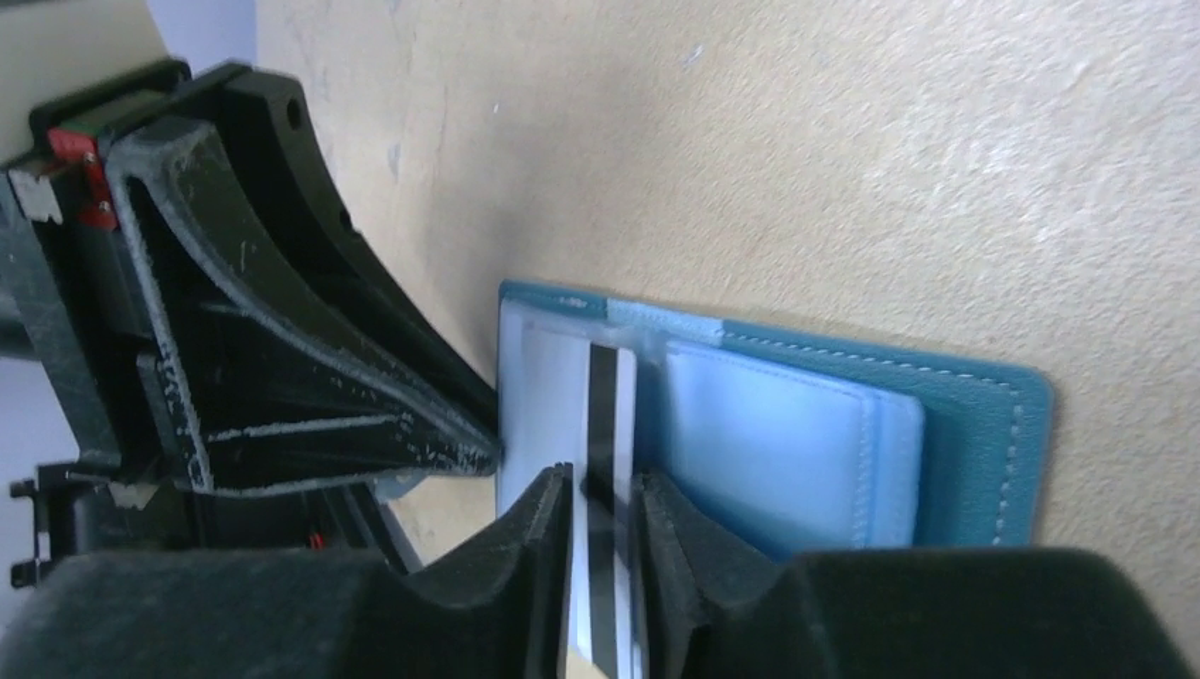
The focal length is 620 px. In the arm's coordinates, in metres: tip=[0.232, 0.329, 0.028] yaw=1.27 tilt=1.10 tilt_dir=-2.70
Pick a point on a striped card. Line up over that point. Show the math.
Striped card: pixel (606, 410)
Where the gripper would land: (613, 495)
Error right in the picture ~ -0.002 m
Error up in the picture ~ 0.020 m
Picture right, in the arm's axes = (cos(yaw), sin(yaw)) = (cos(1.27), sin(1.27)) = (0.296, 0.955)
Picture up, in the arm's axes = (-sin(yaw), cos(yaw)) = (-0.955, 0.296)
Move = error right * picture right + error up * picture up = -0.002 * (0.296, 0.955) + 0.020 * (-0.955, 0.296) = (-0.020, 0.004) m
Target = tip + move = (0.232, 0.329) + (-0.020, 0.004) = (0.212, 0.333) m
Length of the move = sqrt((-0.020)**2 + 0.004**2) = 0.02040 m
Lined up before the move (within 0.02 m)? 0.02040 >= 0.02, so no
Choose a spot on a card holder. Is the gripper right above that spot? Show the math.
Card holder: pixel (977, 453)
Where the gripper would land: (613, 495)
Error right in the picture ~ 0.077 m
Error up in the picture ~ 0.020 m
Picture right, in the arm's axes = (cos(yaw), sin(yaw)) = (cos(1.27), sin(1.27)) = (0.296, 0.955)
Picture up, in the arm's axes = (-sin(yaw), cos(yaw)) = (-0.955, 0.296)
Move = error right * picture right + error up * picture up = 0.077 * (0.296, 0.955) + 0.020 * (-0.955, 0.296) = (0.004, 0.079) m
Target = tip + move = (0.232, 0.329) + (0.004, 0.079) = (0.236, 0.408) m
Length of the move = sqrt(0.004**2 + 0.079**2) = 0.079 m
Lined up (within 0.02 m)? 0.079 >= 0.02, so no
